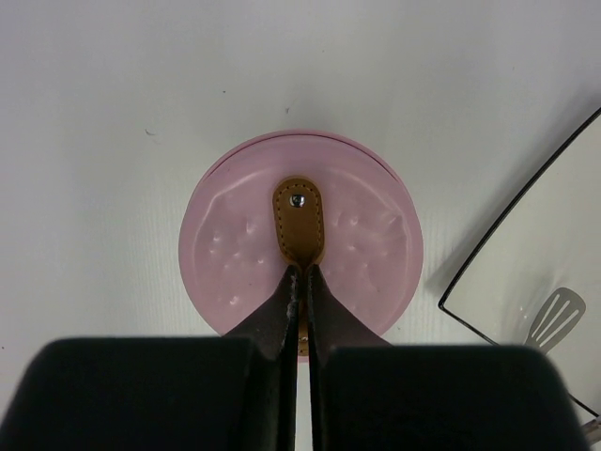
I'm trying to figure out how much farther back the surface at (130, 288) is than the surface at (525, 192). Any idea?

5.5 centimetres.

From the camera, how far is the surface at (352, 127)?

32.4 centimetres.

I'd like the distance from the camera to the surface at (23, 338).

38.7 centimetres.

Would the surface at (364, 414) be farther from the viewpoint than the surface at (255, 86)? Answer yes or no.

No.

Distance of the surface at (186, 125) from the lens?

33.3 centimetres.

